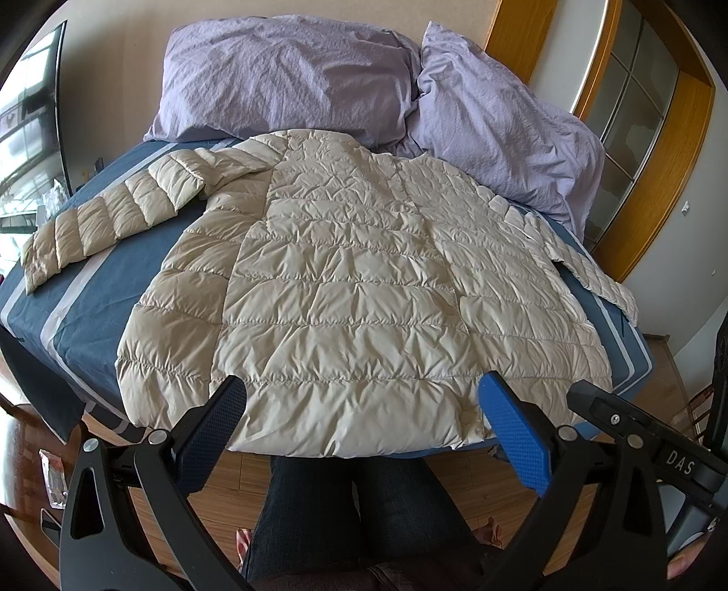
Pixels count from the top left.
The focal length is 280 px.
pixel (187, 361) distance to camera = 15.8 centimetres
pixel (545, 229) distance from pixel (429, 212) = 31.6 centimetres
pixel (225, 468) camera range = 68.3 centimetres
